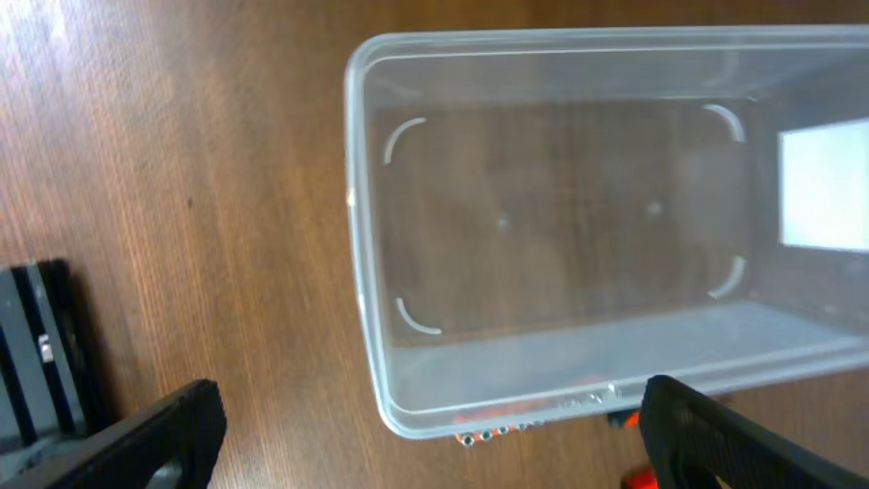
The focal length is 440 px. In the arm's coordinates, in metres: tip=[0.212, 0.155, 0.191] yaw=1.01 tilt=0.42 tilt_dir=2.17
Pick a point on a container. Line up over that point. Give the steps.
Container: pixel (607, 175)
Where the gripper would land: (380, 273)
Gap right in the image ≈ 0.165 m
Gap up in the image ≈ 0.070 m
Image right, in the arm's axes = (cos(yaw), sin(yaw)) = (cos(1.01), sin(1.01)) = (0.532, 0.847)
Image up, in the arm's axes = (-sin(yaw), cos(yaw)) = (-0.847, 0.532)
Move = gap right · image right + gap up · image up = 0.165 · (0.532, 0.847) + 0.070 · (-0.847, 0.532) = (0.028, 0.177) m
New position = tip + move = (0.212, 0.155) + (0.028, 0.177) = (0.240, 0.332) m
Length of the move = √(0.028² + 0.177²) = 0.179 m
Lined up to begin with (within 0.02 m)? 0.179 ≥ 0.02, so no
